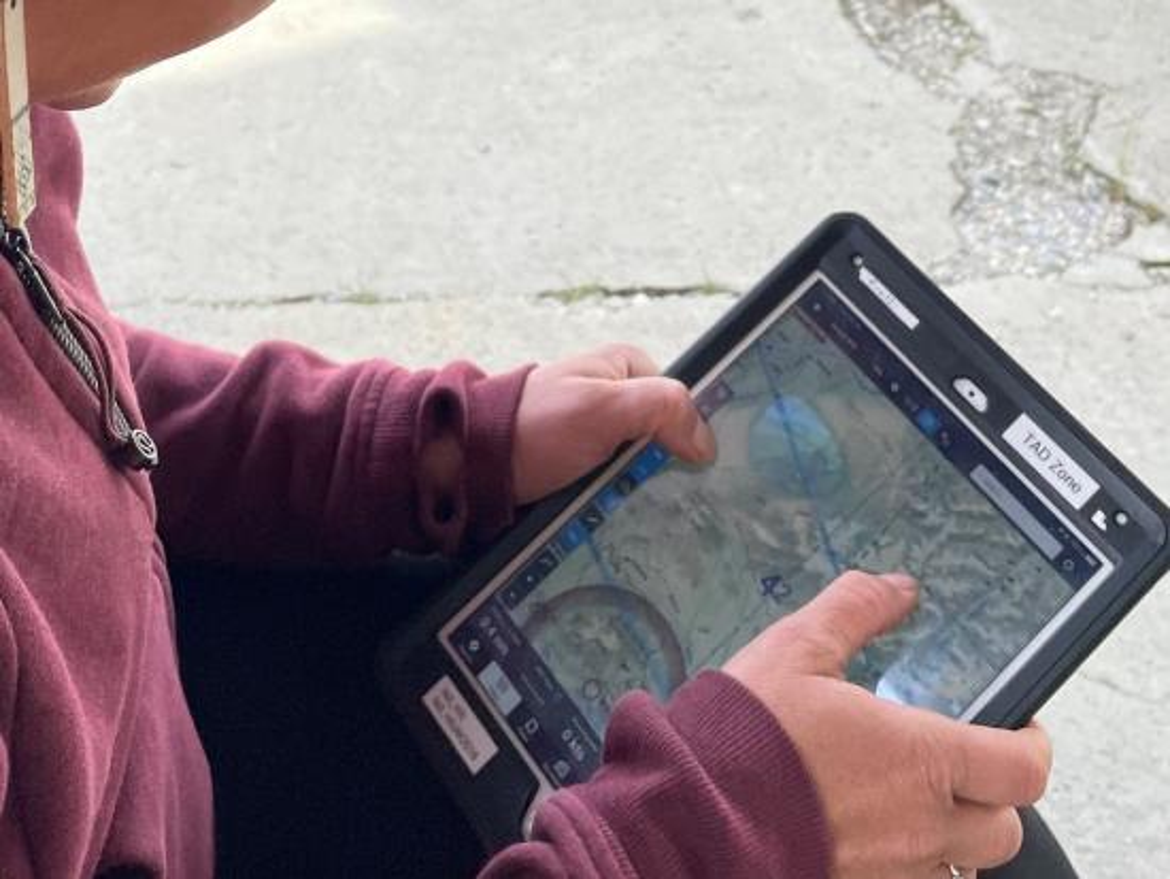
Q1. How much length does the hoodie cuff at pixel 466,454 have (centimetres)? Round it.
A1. It's 11 cm long.

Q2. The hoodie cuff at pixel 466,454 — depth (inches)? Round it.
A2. It's roughly 59 in from the lens.

